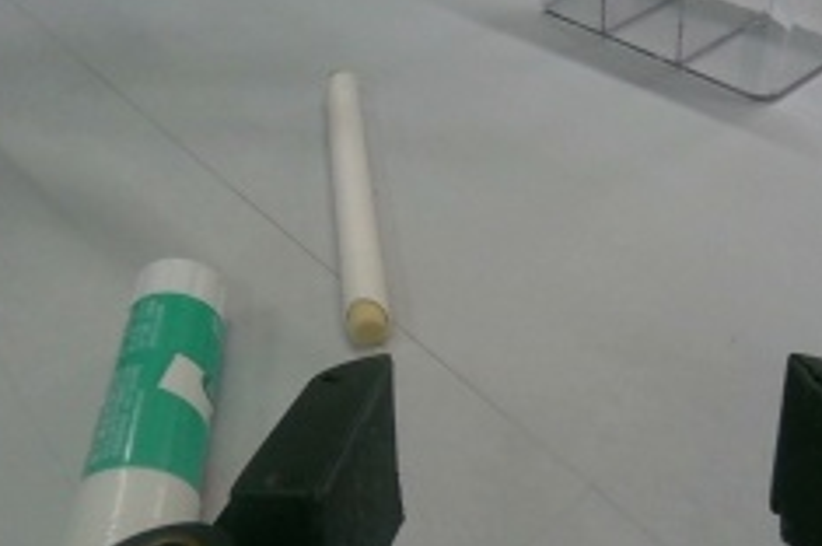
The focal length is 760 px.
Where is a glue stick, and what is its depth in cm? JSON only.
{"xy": [138, 498], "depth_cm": 15.9}
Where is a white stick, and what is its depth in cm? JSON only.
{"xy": [365, 288], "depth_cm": 21.4}
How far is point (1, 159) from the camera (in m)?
0.298
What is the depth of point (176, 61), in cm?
34.3
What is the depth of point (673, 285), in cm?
22.2
